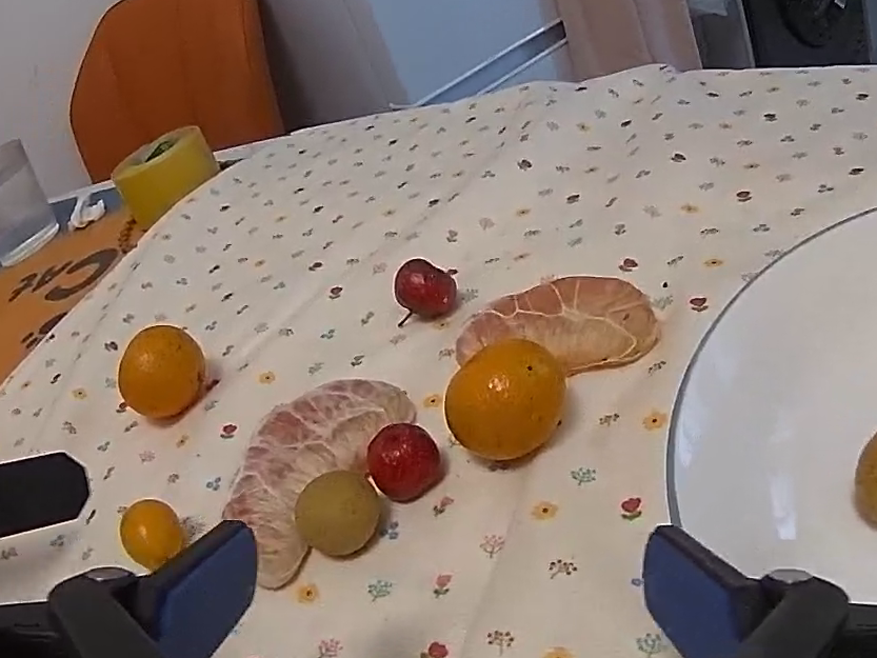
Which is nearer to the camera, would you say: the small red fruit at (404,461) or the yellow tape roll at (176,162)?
the small red fruit
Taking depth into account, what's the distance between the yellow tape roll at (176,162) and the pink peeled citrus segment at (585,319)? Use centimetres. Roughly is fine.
39 centimetres
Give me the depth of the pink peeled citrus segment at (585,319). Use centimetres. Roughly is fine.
27 centimetres
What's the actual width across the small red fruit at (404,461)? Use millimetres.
24 millimetres
